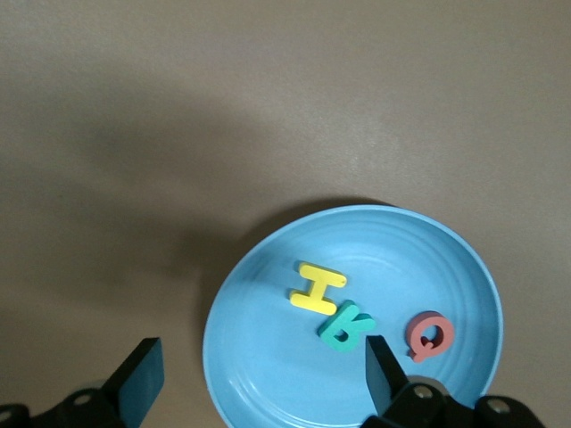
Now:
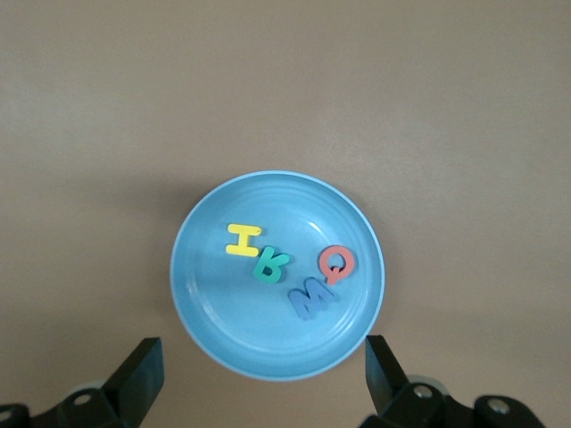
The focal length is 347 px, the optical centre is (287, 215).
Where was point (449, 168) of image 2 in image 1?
out of view
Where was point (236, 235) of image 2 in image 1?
[310, 282]
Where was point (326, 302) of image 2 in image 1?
hidden
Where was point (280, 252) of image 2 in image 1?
[363, 313]
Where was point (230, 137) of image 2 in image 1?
[326, 138]
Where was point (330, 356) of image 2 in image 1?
out of view
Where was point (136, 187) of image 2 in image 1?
[162, 183]
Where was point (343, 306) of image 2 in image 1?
hidden
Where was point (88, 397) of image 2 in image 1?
on the gripper
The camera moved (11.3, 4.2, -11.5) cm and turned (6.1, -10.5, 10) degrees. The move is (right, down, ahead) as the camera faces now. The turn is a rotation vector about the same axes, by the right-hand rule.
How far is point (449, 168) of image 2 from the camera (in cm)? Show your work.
Match in image 1: out of view, so can't triangulate
Depth ≈ 32.2 cm
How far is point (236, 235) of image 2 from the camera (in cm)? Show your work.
Match in image 1: (310, 282)
Lens distortion: small
With the camera's turn undone = (310, 282) rotated by (-6.1, 10.5, -10) degrees = (392, 313)
Disparity in x = 392 − 236 = 156 px
Pixels from centre = 392 − 287 = 105 px
Depth = (focal length × move right − pixels from centre × move ahead) / disparity = (347 × 11.3 − 105 × (-11.5)) / 156 = (3921.1 − (-1207.5)) / 156 = 5128.6 / 156 = 32.9 cm
